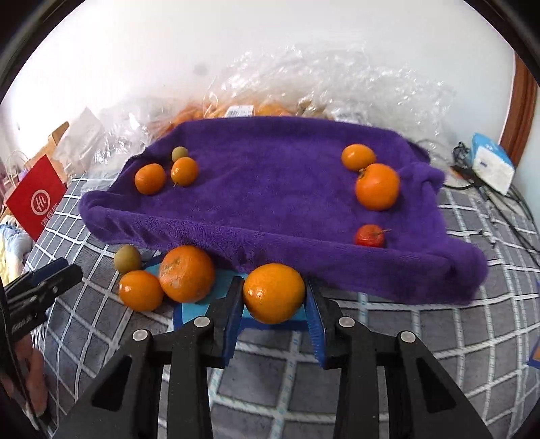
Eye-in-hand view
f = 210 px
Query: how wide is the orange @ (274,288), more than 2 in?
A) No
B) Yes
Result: A
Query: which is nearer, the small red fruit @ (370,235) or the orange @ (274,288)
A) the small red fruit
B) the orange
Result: B
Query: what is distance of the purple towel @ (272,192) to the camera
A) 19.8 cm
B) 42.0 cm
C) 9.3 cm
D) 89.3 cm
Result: A
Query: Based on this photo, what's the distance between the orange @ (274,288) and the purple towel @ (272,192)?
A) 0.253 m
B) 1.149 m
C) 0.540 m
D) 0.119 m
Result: D
